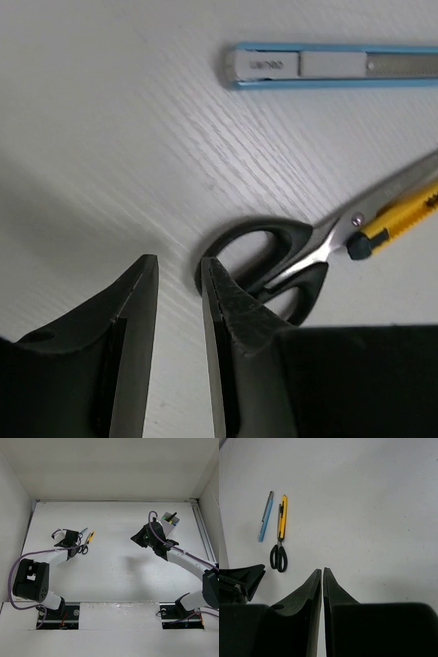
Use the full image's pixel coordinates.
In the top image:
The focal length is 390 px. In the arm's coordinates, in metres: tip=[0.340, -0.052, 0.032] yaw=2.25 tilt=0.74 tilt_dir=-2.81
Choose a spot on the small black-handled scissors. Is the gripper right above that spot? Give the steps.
Small black-handled scissors: at (289, 260)
Spot straight below the gripper: (165, 249)
Gap right in the picture ≈ 0.058 m
Gap up in the picture ≈ -0.009 m
Picture right, in the arm's axes = (cos(yaw), sin(yaw)) = (cos(2.25), sin(2.25)) = (-0.628, 0.778)
Picture up, in the arm's axes = (-sin(yaw), cos(yaw)) = (-0.778, -0.628)
Move = gap right · picture right + gap up · picture up = 0.058 · (-0.628, 0.778) + (-0.009) · (-0.778, -0.628) = (-0.029, 0.051) m
Target = tip + move = (0.340, -0.052) + (-0.029, 0.051) = (0.311, -0.001) m
Length of the move = √((-0.029)² + 0.051²) = 0.059 m
Lined up (within 0.02 m)? 0.059 ≥ 0.02, so no
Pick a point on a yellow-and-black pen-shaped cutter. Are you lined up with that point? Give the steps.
Yellow-and-black pen-shaped cutter: at (421, 207)
Spot straight below the gripper: (165, 249)
Gap right in the picture ≈ 0.137 m
Gap up in the picture ≈ 0.011 m
Picture right, in the arm's axes = (cos(yaw), sin(yaw)) = (cos(2.25), sin(2.25)) = (-0.628, 0.778)
Picture up, in the arm's axes = (-sin(yaw), cos(yaw)) = (-0.778, -0.628)
Move = gap right · picture right + gap up · picture up = 0.137 · (-0.628, 0.778) + 0.011 · (-0.778, -0.628) = (-0.095, 0.100) m
Target = tip + move = (0.340, -0.052) + (-0.095, 0.100) = (0.245, 0.048) m
Length of the move = √((-0.095)² + 0.100²) = 0.138 m
Lined up (within 0.02 m)? 0.138 ≥ 0.02, so no
